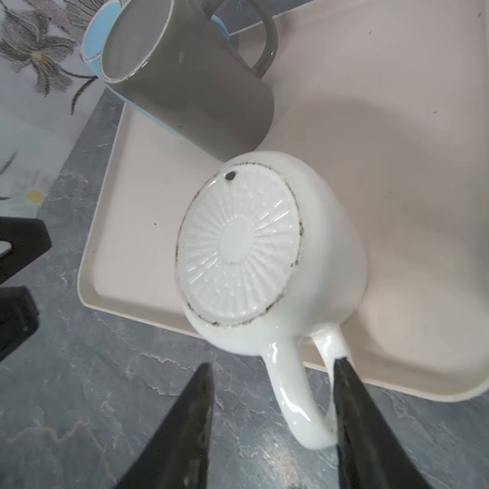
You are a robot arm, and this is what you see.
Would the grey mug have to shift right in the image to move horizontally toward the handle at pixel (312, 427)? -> Yes
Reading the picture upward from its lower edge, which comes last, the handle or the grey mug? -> The grey mug
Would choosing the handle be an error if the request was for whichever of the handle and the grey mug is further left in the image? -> Yes
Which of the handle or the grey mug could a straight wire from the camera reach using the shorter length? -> The handle
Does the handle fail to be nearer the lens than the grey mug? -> No
